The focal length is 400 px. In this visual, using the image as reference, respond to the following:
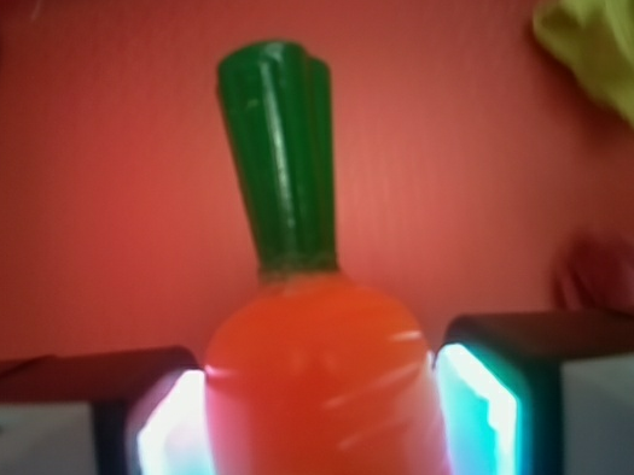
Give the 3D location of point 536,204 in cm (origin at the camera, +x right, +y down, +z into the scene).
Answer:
(8.9, -1.3, 15.7)

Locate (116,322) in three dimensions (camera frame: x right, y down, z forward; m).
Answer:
(-0.084, 0.035, 0.165)

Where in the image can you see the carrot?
(319, 362)

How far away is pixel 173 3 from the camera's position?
0.533 feet

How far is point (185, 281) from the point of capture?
16.3cm

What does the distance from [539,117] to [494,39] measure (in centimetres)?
3.7

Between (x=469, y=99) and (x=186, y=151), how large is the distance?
4.61 inches

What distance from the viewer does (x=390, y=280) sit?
0.522 ft

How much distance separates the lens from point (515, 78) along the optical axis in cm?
15.7

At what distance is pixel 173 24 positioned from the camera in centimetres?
16.3

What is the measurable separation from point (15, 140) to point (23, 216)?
0.111 ft

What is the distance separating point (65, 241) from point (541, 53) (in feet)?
0.70

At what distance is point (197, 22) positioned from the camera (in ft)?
0.53

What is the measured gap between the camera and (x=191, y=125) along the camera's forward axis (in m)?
0.16

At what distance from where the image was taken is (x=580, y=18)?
129mm
